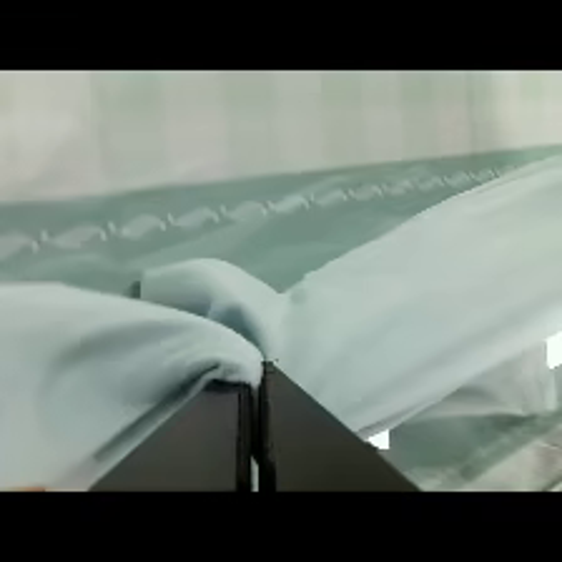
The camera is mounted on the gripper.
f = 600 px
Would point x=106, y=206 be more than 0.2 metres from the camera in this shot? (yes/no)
yes
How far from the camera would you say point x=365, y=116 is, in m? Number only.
0.42
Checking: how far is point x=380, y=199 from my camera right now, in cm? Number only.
43
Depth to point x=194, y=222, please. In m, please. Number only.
0.34
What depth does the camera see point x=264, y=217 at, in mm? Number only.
371
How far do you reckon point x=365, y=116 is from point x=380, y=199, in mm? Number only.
58
